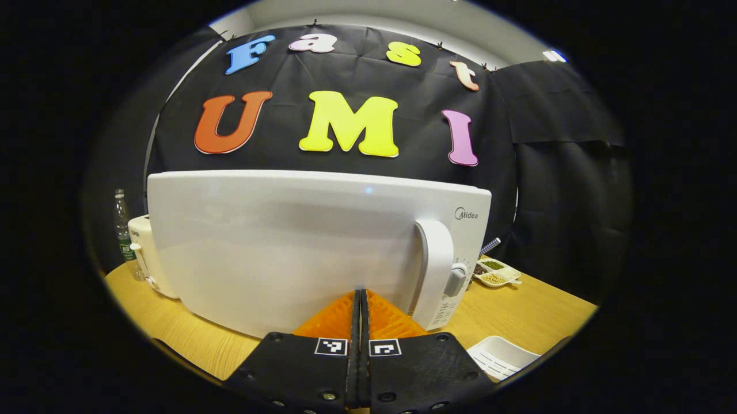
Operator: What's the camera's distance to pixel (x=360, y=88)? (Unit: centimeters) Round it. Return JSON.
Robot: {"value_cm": 54}
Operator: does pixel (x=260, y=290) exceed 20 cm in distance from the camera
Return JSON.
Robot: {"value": false}
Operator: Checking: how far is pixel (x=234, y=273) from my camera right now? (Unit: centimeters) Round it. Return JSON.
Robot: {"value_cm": 12}
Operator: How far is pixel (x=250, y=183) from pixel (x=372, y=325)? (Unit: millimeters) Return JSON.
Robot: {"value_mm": 135}
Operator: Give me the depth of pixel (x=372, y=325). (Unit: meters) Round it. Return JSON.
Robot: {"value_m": 0.09}
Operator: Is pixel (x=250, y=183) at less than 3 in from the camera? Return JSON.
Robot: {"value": false}
